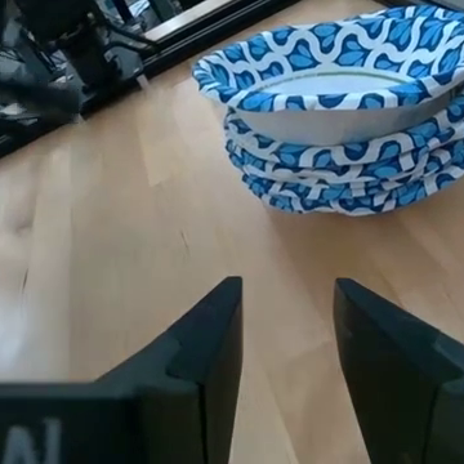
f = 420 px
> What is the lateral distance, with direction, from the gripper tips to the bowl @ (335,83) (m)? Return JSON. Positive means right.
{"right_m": 0.05}
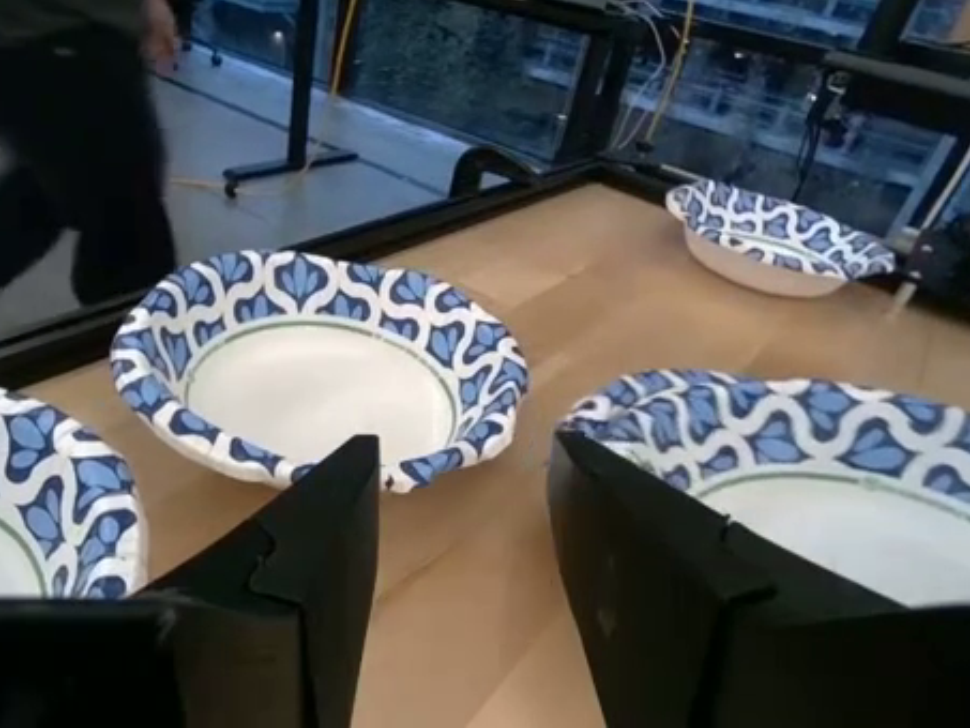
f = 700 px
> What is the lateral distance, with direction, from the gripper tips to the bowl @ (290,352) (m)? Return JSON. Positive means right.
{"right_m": -0.07}
